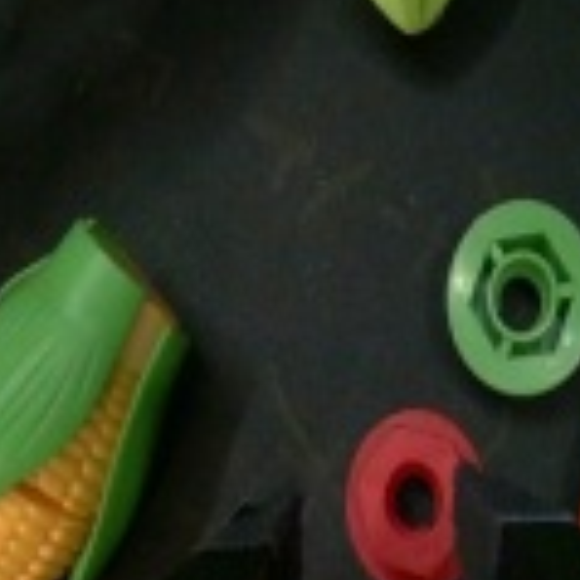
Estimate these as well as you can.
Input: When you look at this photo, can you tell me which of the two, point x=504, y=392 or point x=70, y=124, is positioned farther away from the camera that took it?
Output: point x=70, y=124
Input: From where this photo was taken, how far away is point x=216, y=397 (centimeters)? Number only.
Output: 19
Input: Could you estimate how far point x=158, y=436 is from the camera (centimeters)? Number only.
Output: 18
